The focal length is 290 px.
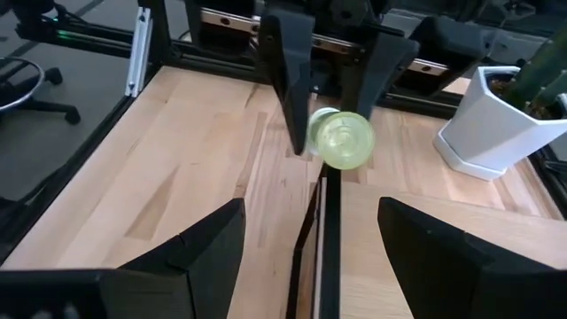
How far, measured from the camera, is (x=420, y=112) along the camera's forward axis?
578 millimetres

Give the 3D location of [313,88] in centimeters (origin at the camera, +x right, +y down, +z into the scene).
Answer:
(1.6, -5.0, 19.9)

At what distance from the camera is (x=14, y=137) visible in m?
1.42

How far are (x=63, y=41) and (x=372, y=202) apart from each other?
0.68 meters

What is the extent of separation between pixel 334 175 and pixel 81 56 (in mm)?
2365

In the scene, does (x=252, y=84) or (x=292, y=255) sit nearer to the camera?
(x=292, y=255)

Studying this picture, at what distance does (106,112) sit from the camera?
1.62m

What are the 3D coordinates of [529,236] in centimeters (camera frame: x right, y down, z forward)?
(19.8, 6.3, 23.4)

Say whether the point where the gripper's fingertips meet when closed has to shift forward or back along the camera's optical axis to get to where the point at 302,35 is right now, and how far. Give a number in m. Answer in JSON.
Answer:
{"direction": "forward", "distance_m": 0.042}

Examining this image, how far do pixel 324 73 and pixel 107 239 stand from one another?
12.32 inches

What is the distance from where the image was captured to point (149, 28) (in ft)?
1.67

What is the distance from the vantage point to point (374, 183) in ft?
1.46

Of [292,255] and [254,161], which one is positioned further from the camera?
[254,161]

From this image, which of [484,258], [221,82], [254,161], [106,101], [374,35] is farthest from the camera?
[106,101]

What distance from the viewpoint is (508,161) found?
0.44 metres

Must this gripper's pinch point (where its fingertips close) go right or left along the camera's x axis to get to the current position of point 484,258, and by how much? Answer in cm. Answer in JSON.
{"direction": "right", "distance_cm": 3.1}

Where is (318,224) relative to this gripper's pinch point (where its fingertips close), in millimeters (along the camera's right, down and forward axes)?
(8, 23, 77)

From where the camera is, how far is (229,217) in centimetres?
8.5

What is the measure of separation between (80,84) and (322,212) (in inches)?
82.30

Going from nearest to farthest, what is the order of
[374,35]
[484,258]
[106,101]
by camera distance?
[484,258], [374,35], [106,101]

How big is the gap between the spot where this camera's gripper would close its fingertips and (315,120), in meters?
0.04

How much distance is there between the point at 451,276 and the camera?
0.07 m

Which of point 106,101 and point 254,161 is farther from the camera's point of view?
point 106,101

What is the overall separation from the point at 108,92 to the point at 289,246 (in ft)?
6.02

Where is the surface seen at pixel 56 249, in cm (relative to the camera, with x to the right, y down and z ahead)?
(-26.1, 10.0, 31.7)

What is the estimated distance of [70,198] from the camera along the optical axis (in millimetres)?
359

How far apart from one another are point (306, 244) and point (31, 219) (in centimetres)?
32.6
